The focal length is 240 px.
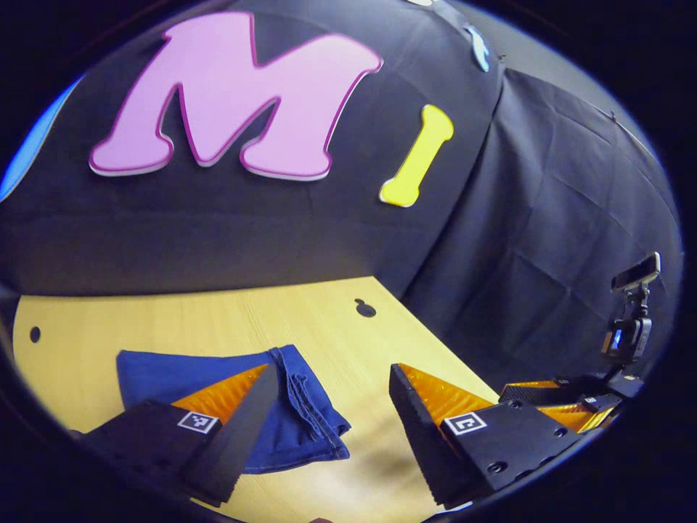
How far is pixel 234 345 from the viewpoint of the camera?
0.37 meters

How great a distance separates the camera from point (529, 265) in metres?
0.61

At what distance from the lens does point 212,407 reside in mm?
69

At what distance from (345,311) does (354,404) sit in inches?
10.77

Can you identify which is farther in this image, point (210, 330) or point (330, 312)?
point (330, 312)

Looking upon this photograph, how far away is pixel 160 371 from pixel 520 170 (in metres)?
1.09

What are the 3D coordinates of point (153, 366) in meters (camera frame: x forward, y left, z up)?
(0.238, 0.314, -0.194)

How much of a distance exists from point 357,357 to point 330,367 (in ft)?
0.23

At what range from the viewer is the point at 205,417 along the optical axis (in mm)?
57

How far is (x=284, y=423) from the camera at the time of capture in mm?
264

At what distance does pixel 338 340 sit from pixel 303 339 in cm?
8.1

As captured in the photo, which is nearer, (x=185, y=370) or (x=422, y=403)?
(x=422, y=403)

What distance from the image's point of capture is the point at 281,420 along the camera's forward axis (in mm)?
268

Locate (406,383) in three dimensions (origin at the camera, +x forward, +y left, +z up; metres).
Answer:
(0.104, -0.032, -0.073)

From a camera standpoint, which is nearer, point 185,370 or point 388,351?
point 185,370

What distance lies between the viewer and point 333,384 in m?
0.37

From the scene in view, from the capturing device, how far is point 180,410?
0.184 feet

